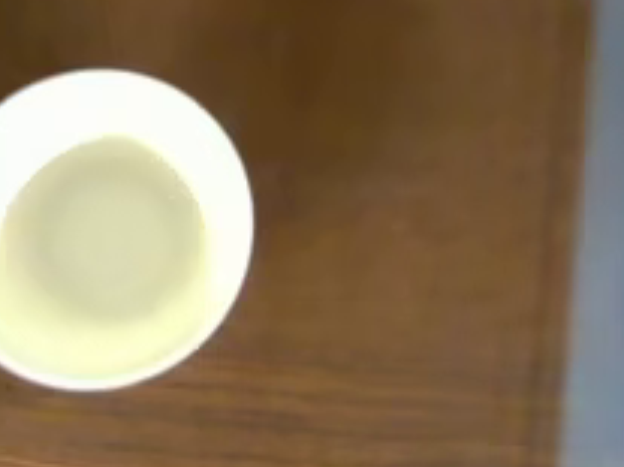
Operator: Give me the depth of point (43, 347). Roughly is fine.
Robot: That's 27 cm.
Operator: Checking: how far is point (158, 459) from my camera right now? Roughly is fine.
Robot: About 32 cm.
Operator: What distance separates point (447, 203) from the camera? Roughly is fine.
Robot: About 34 cm.
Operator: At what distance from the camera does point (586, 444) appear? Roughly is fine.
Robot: About 34 cm from the camera.
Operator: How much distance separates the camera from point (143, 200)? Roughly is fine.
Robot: Around 32 cm.
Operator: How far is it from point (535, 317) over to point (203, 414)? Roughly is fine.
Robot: About 11 cm, straight-line.
